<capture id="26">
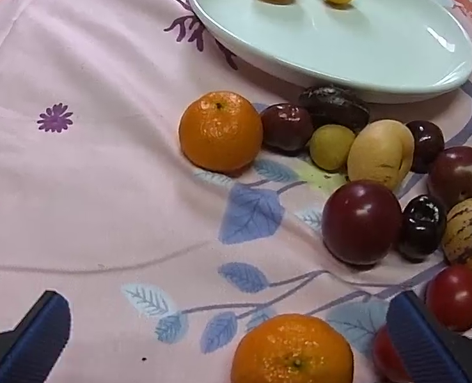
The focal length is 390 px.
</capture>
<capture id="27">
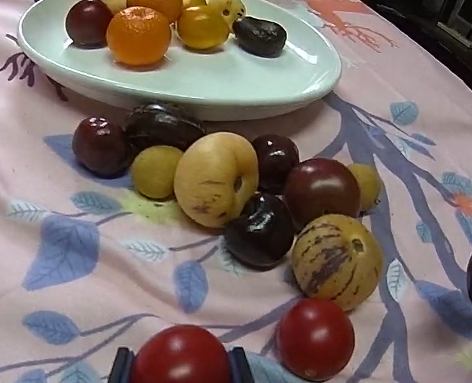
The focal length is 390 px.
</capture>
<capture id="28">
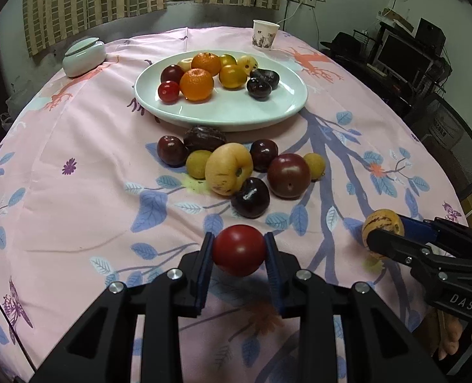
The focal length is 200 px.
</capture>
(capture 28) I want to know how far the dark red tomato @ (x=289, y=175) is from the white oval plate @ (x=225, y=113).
5.2 inches
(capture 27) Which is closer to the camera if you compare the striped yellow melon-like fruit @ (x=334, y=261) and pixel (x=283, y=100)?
the striped yellow melon-like fruit @ (x=334, y=261)
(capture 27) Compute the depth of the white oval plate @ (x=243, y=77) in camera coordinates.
11.7 inches
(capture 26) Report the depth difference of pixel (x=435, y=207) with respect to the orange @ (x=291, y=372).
2.4 inches
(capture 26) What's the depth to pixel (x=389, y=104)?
10.6 inches
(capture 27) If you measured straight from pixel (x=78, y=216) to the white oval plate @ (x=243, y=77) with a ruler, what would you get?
7.0 inches
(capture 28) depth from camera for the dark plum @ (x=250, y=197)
6.1 inches
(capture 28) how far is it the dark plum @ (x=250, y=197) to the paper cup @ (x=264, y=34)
18.9 inches
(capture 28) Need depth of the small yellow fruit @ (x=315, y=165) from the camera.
7.3 inches
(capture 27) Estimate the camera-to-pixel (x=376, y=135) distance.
11.6 inches
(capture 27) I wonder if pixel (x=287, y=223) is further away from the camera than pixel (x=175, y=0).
no
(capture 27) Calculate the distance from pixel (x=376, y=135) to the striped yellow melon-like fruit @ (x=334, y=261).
6.8 inches
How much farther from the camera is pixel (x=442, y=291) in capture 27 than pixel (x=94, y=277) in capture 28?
3.0 inches
